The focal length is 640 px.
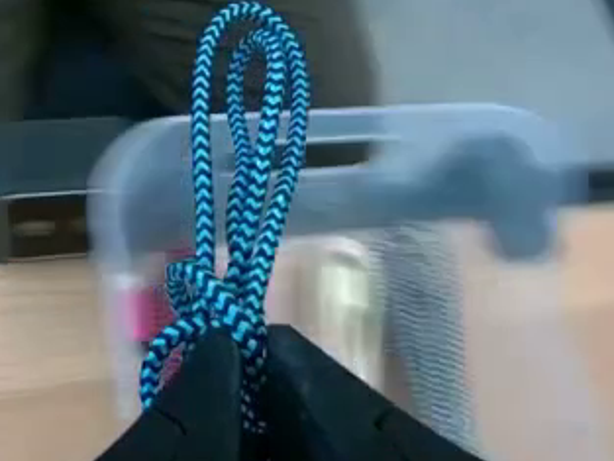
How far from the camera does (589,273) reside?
0.31 meters

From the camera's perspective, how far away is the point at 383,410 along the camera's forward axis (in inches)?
2.98

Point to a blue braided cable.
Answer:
[234, 181]

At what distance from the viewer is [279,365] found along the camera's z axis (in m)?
0.09

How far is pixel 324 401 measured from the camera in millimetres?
76

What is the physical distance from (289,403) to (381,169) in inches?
5.75

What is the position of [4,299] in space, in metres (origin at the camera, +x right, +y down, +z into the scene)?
(-0.103, 0.023, 0.201)

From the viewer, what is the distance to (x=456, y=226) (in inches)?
11.33

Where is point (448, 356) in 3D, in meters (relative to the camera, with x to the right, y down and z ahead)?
(0.049, 0.045, 0.240)

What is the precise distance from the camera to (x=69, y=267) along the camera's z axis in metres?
0.21

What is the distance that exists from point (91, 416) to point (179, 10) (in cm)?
42.2

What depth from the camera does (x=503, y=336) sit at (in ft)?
0.90

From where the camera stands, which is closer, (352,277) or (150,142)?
(150,142)

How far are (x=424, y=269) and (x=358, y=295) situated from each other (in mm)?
30

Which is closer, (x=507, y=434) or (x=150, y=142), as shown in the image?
(x=150, y=142)

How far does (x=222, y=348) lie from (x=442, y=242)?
195mm

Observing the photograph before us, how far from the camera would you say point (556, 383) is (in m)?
0.28

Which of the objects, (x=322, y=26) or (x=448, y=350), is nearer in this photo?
(x=448, y=350)
